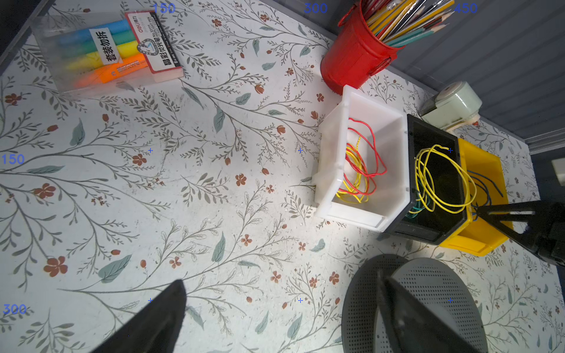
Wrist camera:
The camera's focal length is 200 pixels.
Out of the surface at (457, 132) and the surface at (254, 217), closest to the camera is the surface at (254, 217).
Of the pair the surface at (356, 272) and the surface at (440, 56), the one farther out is the surface at (440, 56).
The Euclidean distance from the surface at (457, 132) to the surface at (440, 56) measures 17.8 cm.
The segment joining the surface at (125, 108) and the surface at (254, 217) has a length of 21.6 cm.
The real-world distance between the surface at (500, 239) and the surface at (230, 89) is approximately 53.3 cm.
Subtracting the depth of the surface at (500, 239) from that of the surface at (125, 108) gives -9.9 cm.
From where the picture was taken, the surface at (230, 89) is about 31.5 cm away.
